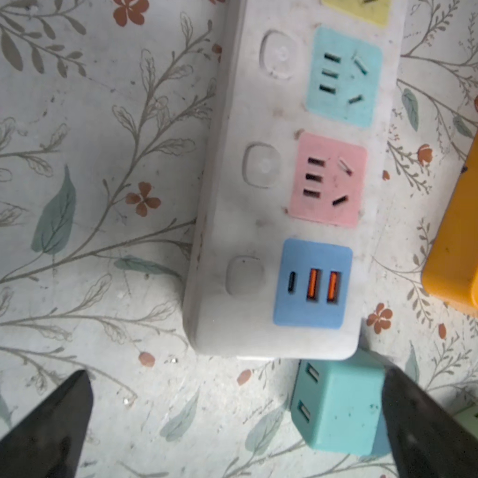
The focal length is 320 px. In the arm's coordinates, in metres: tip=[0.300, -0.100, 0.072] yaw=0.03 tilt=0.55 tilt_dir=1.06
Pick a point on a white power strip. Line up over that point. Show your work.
White power strip: pixel (284, 243)
Going straight down, the gripper lands at: (212, 344)
Error right in the image ≈ 0.030 m
Error up in the image ≈ 0.036 m
Image right, in the arm's axes = (cos(yaw), sin(yaw)) = (cos(0.03), sin(0.03)) = (1.000, 0.030)
Image up, in the arm's axes = (-sin(yaw), cos(yaw)) = (-0.030, 1.000)
Move = error right × image right + error up × image up = 0.030 × (1.000, 0.030) + 0.036 × (-0.030, 1.000) = (0.029, 0.037) m
New position = tip + move = (0.300, -0.100) + (0.029, 0.037) = (0.329, -0.063) m
Length of the move = √(0.029² + 0.037²) = 0.047 m
Lined up before the move (within 0.02 m)? 0.047 ≥ 0.02, so no
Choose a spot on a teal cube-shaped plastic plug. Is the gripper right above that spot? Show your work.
Teal cube-shaped plastic plug: pixel (336, 395)
Going straight down, the gripper lands at: (212, 344)
Error right in the image ≈ 0.060 m
Error up in the image ≈ -0.032 m
Image right, in the arm's axes = (cos(yaw), sin(yaw)) = (cos(0.03), sin(0.03)) = (1.000, 0.030)
Image up, in the arm's axes = (-sin(yaw), cos(yaw)) = (-0.030, 1.000)
Move = error right × image right + error up × image up = 0.060 × (1.000, 0.030) + (-0.032) × (-0.030, 1.000) = (0.061, -0.030) m
New position = tip + move = (0.300, -0.100) + (0.061, -0.030) = (0.361, -0.130) m
Length of the move = √(0.061² + (-0.030)²) = 0.068 m
Lined up (within 0.02 m)? 0.068 ≥ 0.02, so no
